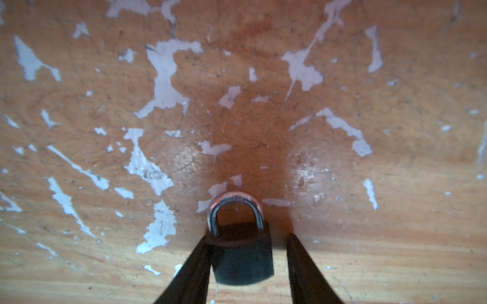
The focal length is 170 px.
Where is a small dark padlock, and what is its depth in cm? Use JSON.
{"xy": [242, 260], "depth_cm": 8.3}
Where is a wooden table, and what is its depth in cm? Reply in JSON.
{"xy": [369, 184], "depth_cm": 8.4}
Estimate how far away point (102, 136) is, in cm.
7.5
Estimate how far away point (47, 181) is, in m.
0.082
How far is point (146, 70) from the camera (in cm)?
6.6
